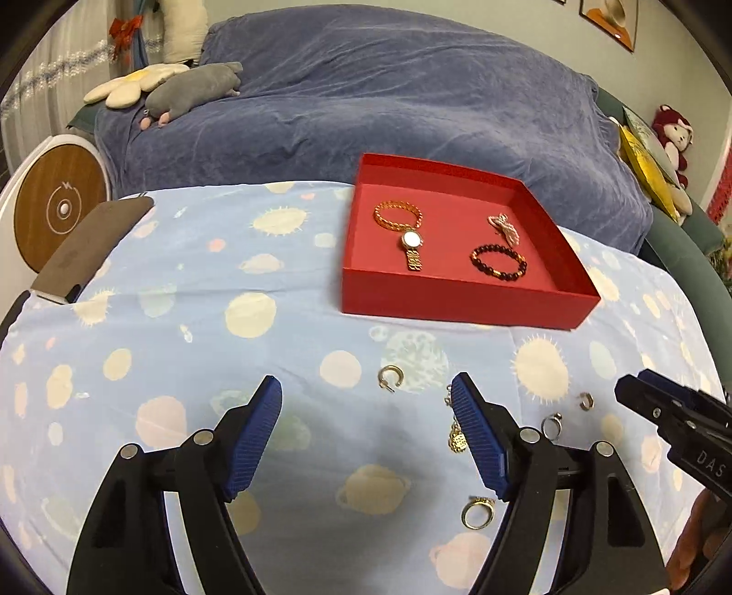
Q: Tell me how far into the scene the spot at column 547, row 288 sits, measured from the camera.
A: The camera depth at the spot at column 547, row 288 is 27.2 cm.
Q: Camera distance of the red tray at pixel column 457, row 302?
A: The camera's distance to the red tray at pixel column 457, row 302 comes out to 21.2 cm.
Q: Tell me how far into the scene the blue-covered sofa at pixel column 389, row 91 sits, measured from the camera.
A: The blue-covered sofa at pixel column 389, row 91 is at a depth of 83.2 cm.
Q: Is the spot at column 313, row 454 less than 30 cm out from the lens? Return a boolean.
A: True
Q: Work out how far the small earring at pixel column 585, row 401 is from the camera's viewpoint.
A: The small earring at pixel column 585, row 401 lies at roughly 19.1 cm from the camera.
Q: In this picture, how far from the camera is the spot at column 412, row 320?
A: The spot at column 412, row 320 sits 22.9 cm from the camera.
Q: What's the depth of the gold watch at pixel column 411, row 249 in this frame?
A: The image puts the gold watch at pixel column 411, row 249 at a depth of 28.1 cm.
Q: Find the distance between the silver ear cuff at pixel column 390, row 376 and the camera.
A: In this image, the depth of the silver ear cuff at pixel column 390, row 376 is roughly 19.7 cm.
